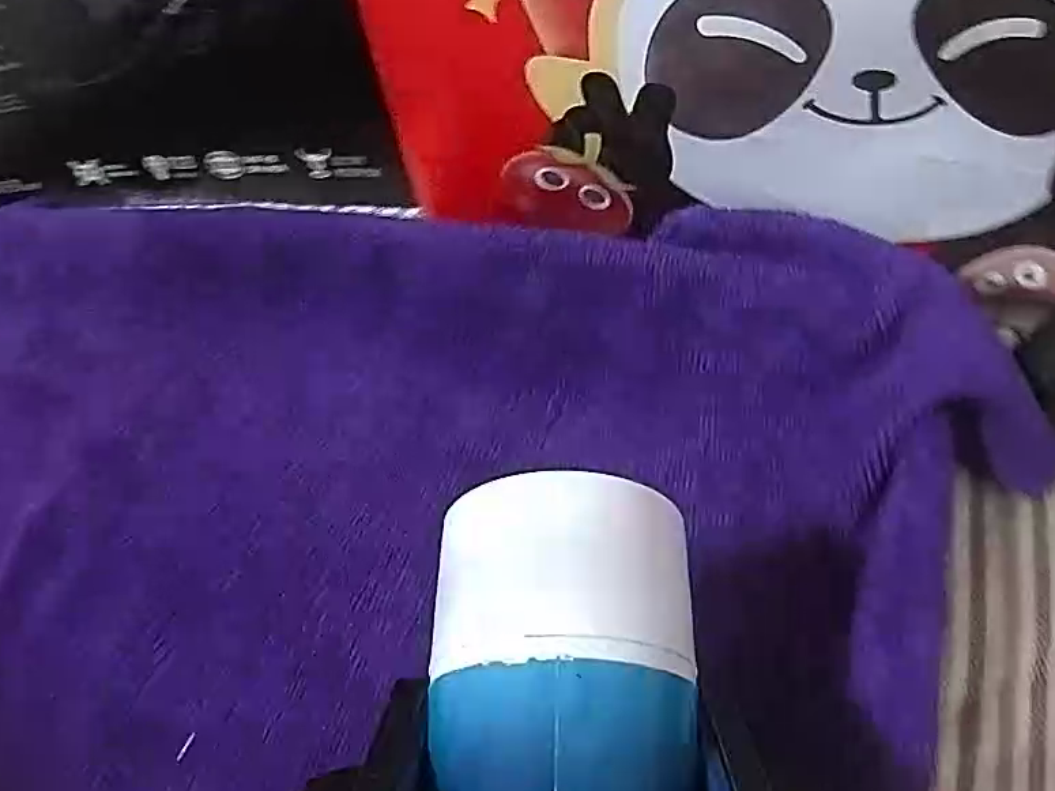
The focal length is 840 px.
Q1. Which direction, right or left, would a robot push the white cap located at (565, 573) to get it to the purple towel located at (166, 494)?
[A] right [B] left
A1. B

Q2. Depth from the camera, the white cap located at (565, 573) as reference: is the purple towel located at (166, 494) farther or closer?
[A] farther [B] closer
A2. A

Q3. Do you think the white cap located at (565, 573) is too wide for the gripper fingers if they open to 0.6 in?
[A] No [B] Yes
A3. B

